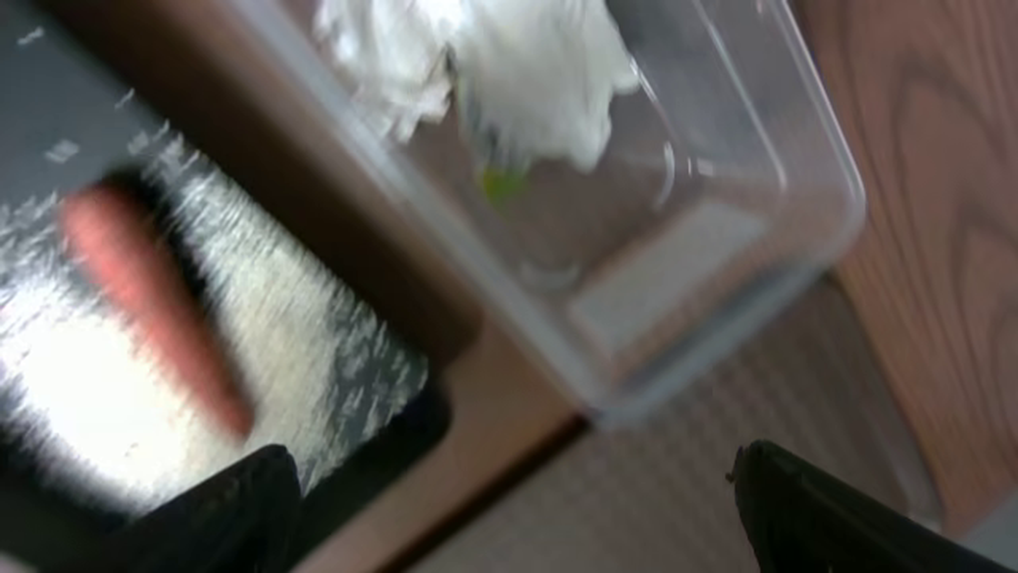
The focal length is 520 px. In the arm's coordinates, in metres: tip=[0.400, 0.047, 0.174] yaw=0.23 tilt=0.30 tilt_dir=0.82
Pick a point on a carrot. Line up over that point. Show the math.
Carrot: pixel (115, 241)
Where the gripper would land: (420, 253)
Gap right in the picture ≈ -0.124 m
Gap up in the picture ≈ 0.018 m
Picture right, in the arm's axes = (cos(yaw), sin(yaw)) = (cos(0.23), sin(0.23)) = (0.974, 0.228)
Picture up, in the arm's axes = (-sin(yaw), cos(yaw)) = (-0.228, 0.974)
Move = gap right × picture right + gap up × picture up = -0.124 × (0.974, 0.228) + 0.018 × (-0.228, 0.974) = (-0.125, -0.011) m
Goal = tip + move = (0.400, 0.047) + (-0.125, -0.011) = (0.275, 0.036) m
Distance to move = √((-0.125)² + (-0.011)²) = 0.125 m
Lined up before the move (within 0.02 m)? 0.125 ≥ 0.02, so no
